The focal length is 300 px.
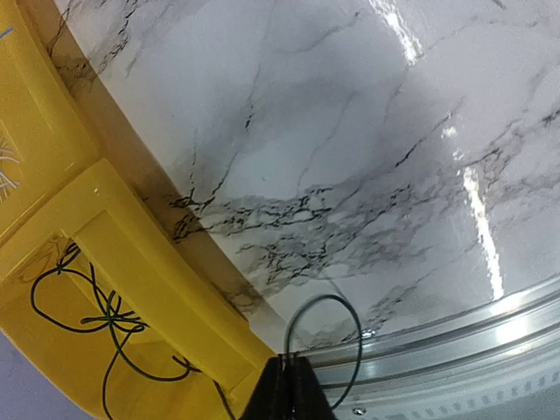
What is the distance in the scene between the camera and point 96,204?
87 millimetres

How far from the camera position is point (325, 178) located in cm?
10.0

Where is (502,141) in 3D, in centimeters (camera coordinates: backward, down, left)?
(-7.5, -2.4, -7.0)

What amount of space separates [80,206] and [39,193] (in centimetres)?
1.6

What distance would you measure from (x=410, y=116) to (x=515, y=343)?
0.454 feet

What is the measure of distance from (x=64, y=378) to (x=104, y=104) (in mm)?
199

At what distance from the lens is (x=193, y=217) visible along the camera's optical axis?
0.127 metres

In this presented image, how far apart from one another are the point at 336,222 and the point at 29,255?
11.4 centimetres

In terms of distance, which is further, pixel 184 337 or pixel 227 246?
pixel 227 246

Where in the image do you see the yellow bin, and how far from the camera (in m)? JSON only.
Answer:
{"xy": [132, 254], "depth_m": 0.094}

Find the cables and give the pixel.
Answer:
(108, 318)

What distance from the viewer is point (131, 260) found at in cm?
9.5

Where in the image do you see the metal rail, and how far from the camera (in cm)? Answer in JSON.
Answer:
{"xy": [455, 336], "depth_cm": 12.5}

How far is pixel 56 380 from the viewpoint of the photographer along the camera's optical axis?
150 millimetres

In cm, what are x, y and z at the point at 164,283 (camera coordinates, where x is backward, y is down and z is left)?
(-10.0, 2.5, 4.4)

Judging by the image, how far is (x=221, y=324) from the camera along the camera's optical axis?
111 mm

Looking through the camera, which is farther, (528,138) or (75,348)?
(75,348)

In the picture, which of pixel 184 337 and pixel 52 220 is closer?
pixel 52 220

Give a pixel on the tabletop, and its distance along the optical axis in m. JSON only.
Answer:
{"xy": [350, 131], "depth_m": 0.089}

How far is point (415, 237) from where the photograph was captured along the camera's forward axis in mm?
102

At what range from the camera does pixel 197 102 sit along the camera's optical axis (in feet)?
0.320
